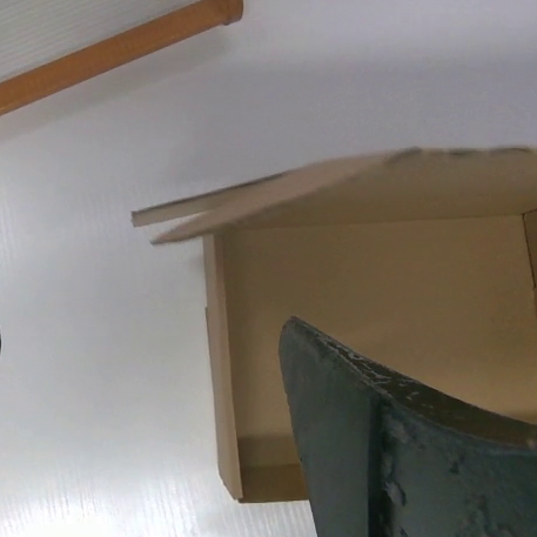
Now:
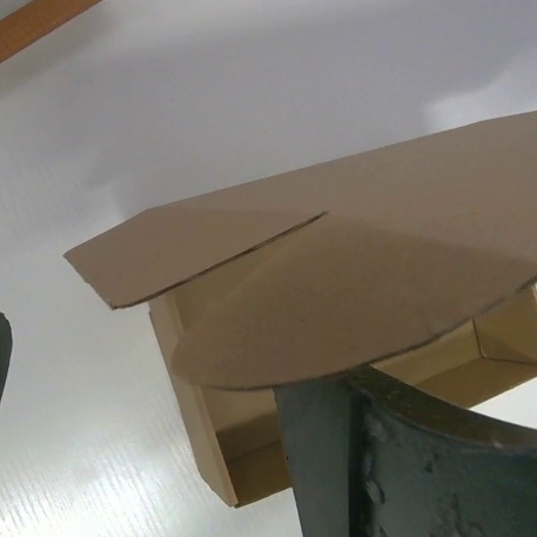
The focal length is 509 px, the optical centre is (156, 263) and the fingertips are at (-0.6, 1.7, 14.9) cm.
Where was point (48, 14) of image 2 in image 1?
[171, 29]
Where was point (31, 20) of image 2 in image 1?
[155, 32]
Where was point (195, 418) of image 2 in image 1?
[222, 416]
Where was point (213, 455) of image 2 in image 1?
[229, 450]
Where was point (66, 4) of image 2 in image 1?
[185, 23]
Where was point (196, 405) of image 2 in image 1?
[225, 403]
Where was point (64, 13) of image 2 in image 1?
[184, 30]
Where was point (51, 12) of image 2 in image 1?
[173, 27]
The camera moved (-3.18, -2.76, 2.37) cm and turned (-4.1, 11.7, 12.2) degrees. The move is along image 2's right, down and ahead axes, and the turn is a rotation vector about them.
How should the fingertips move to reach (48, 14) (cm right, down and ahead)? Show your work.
In image 1: (171, 29)
Lens distortion: small
Without the rotation = (171, 29) rotated by (4.1, -11.7, -12.2) degrees = (8, -10)
Disparity in x = 8 − 48 = -40 px
Pixels from centre = 8 − 156 = -148 px
Depth = (focal length × move right − pixels from centre × move ahead) ÷ disparity = (509 × (-3.18) − (-148) × 2.37) ÷ (-40) = (-1618.62 − (-350.76)) ÷ (-40) = -1267.86 ÷ (-40) = 31.7 cm
Right of the camera ≈ -6.8 cm
Down from the camera ≈ -15.7 cm
From the fingertips = (right, down, depth) − fingertips = (-6.8, -15.7, 31.7) − (-0.6, 1.7, 14.9) = (-6.2, -17.4, 16.8) cm
Between the fingers? no
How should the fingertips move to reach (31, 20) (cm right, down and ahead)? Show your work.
In image 1: (155, 32)
Lens distortion: small
Without the rotation = (155, 32) rotated by (4.1, -11.7, -12.2) degrees = (-9, -4)
Disparity in x = -9 − 31 = -40 px
Pixels from centre = -9 − 156 = -165 px
Depth = (focal length × move right − pixels from centre × move ahead) ÷ disparity = (509 × (-3.18) − (-165) × 2.37) ÷ (-40) = (-1618.62 − (-391.05)) ÷ (-40) = -1227.57 ÷ (-40) = 30.7 cm
Right of the camera ≈ -7.7 cm
Down from the camera ≈ -14.9 cm
From the fingertips = (right, down, depth) − fingertips = (-7.7, -14.9, 30.7) − (-0.6, 1.7, 14.9) = (-7.1, -16.6, 15.8) cm
Between the fingers? no
